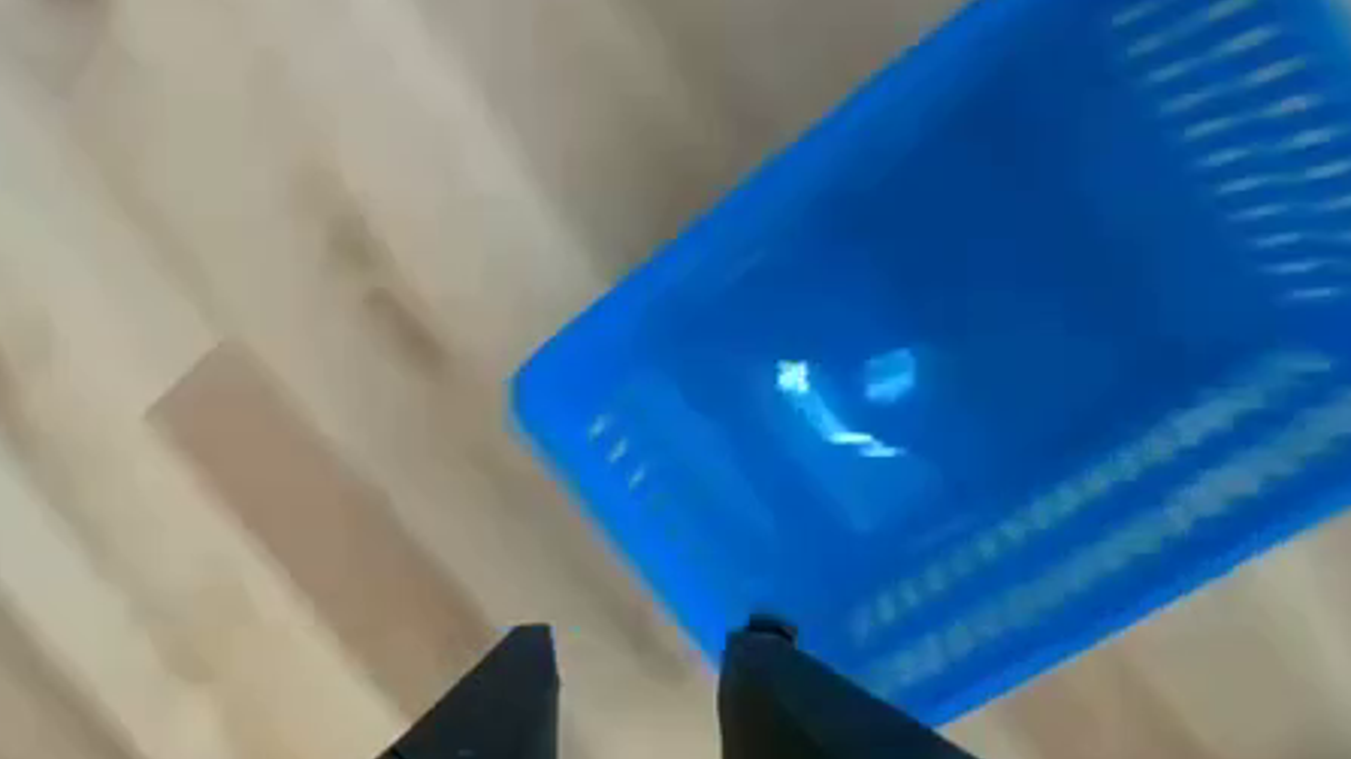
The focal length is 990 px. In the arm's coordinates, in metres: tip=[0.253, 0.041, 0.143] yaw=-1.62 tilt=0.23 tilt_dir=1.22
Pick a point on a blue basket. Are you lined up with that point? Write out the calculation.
Blue basket: at (1071, 325)
Going straight down, the gripper lands at: (722, 401)
Offset right in the image ≈ 0.081 m
Offset up in the image ≈ 0.021 m
Image right, in the arm's axes = (cos(yaw), sin(yaw)) = (cos(-1.62), sin(-1.62)) = (-0.049, -0.999)
Image up, in the arm's axes = (-sin(yaw), cos(yaw)) = (0.999, -0.049)
Move = offset right × image right + offset up × image up = 0.081 × (-0.049, -0.999) + 0.021 × (0.999, -0.049) = (0.017, -0.082) m
New position = tip + move = (0.253, 0.041) + (0.017, -0.082) = (0.270, -0.041) m
Distance to move = √(0.017² + (-0.082)²) = 0.084 m
Lined up (within 0.02 m)? 0.084 ≥ 0.02, so no
